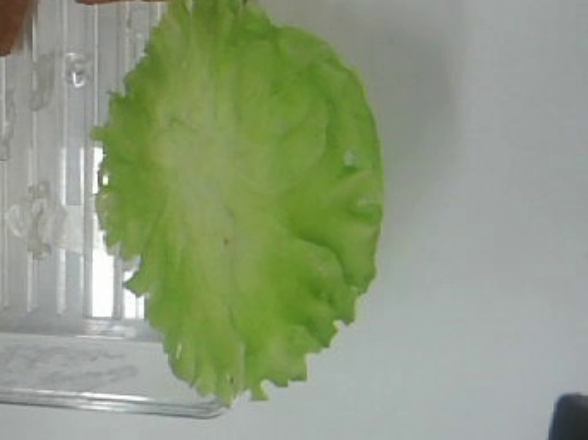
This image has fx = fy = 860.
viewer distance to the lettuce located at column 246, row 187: 9.0 inches.
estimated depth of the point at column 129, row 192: 10.6 inches.
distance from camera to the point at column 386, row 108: 11.0 inches.
